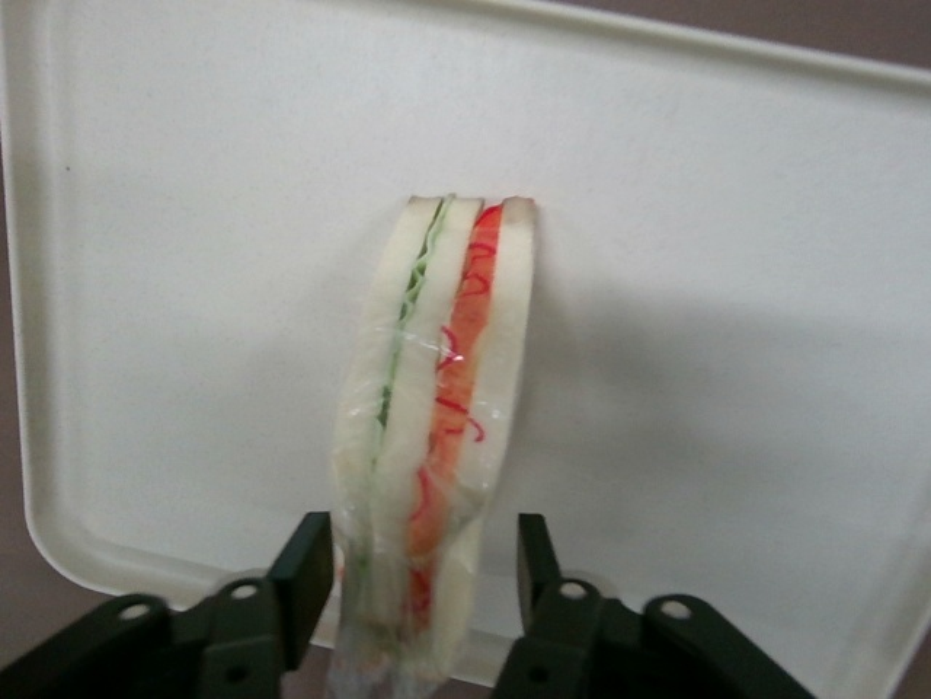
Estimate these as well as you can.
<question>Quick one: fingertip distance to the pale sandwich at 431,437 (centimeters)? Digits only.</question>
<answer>3.6</answer>
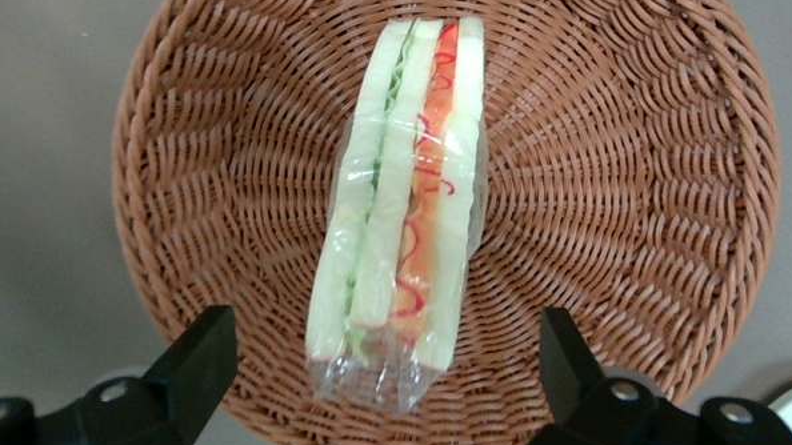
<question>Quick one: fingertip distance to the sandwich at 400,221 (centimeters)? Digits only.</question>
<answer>3.0</answer>
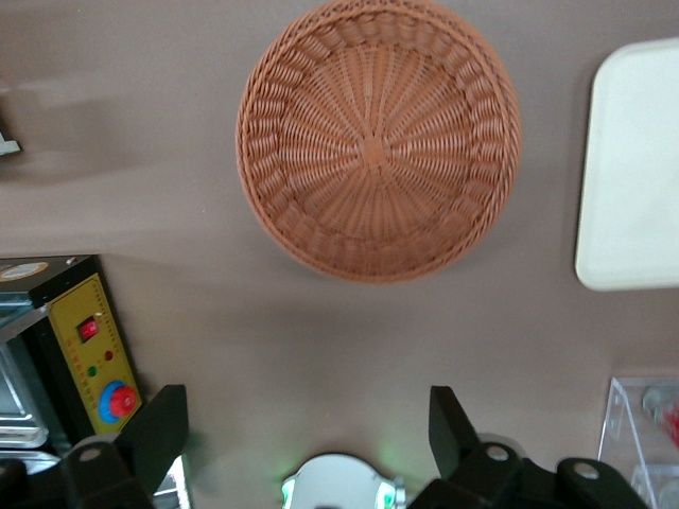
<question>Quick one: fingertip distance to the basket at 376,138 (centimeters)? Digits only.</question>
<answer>35.2</answer>
